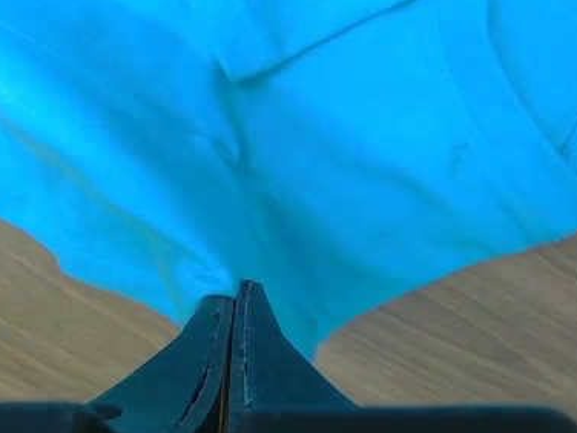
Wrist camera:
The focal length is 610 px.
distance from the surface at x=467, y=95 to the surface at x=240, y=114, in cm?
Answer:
7.7
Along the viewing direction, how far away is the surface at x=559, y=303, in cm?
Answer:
22.8
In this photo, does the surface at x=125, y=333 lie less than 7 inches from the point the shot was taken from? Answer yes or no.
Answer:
no
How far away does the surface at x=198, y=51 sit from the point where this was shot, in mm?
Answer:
205
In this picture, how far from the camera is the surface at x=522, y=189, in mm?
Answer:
209
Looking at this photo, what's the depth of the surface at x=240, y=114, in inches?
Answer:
8.4
